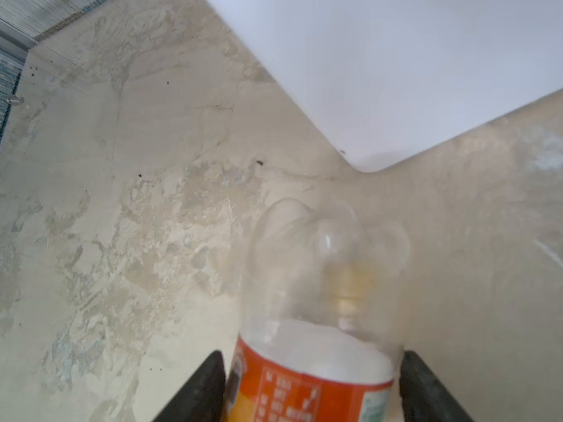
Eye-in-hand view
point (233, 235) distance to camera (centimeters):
17.6
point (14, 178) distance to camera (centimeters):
36.4
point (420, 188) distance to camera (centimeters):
12.4
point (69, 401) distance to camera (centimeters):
22.0
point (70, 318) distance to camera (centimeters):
24.2
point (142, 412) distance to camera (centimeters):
18.1
